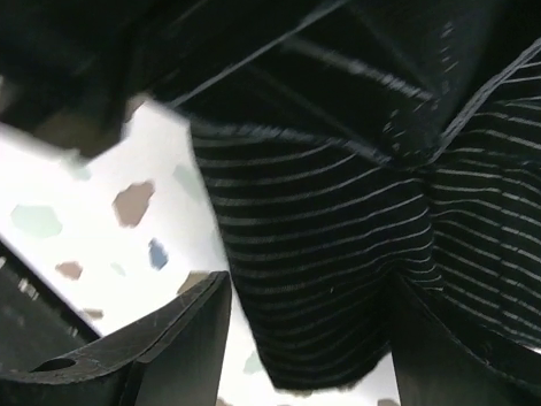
How long would a straight line from the spot at (x=45, y=189) to the spot at (x=317, y=90) be, in centimetres?
Answer:
12.9
Could you figure out which of the spot at (x=471, y=357) and the spot at (x=318, y=285) is farther away?
Answer:
spot at (x=318, y=285)
Say which is more distant from the camera: the spot at (x=357, y=315) or the spot at (x=317, y=90).
Answer:
spot at (x=357, y=315)
For this image, determine the depth of the spot at (x=45, y=189). In centimetres, please.
Answer:
17.1
Along the viewing direction, how far away is the spot at (x=423, y=160), in centimetres?
Answer:
10.8
The spot at (x=478, y=132) is less than 20 cm from camera, true?
Answer:
yes
